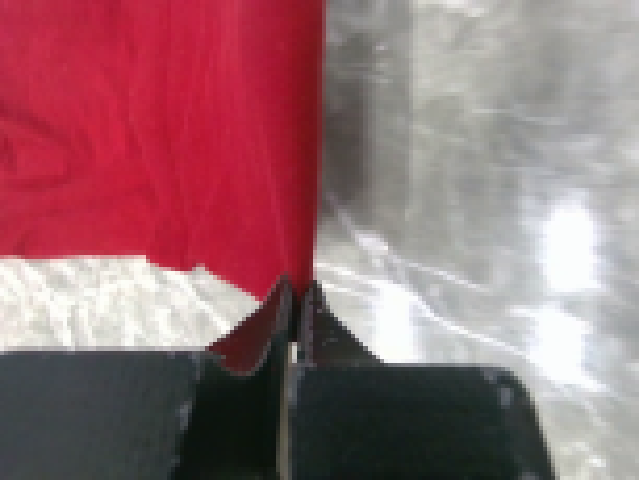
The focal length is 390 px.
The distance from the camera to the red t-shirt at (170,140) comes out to 29 centimeters.
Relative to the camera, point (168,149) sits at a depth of 29 centimeters.
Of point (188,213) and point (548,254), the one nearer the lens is point (548,254).
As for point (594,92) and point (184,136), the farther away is point (184,136).
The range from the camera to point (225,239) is 28 centimeters.
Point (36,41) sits 32 centimeters from the camera.
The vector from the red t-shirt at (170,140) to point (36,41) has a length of 15 centimeters.
